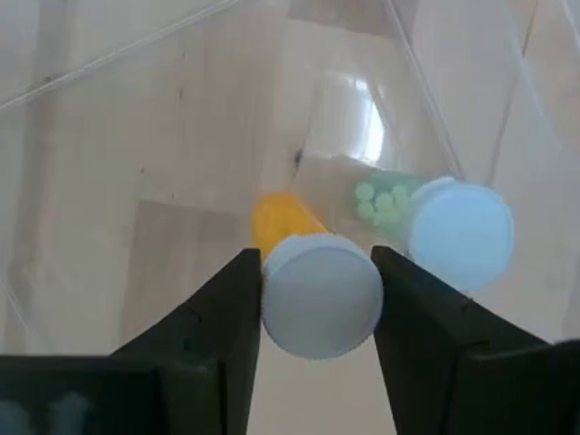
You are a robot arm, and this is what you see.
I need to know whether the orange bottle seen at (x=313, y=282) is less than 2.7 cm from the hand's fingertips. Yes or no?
yes
